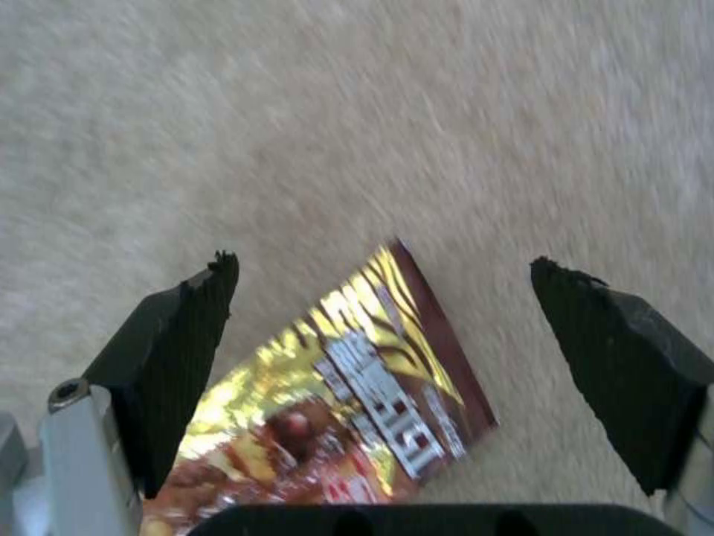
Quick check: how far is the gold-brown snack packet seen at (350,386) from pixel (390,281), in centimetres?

Best guess: 3.9 cm.

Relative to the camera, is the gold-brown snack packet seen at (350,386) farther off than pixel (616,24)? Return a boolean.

False

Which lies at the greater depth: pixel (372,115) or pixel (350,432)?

That's pixel (372,115).

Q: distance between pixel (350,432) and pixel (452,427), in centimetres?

I get 4.5 cm.

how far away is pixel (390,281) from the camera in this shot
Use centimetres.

About 16.3 cm.

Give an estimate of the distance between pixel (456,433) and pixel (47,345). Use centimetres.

About 18.8 cm.

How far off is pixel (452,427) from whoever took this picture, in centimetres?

Approximately 15.8 cm.

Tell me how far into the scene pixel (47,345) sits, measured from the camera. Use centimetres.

I'd estimate 16.6 cm.

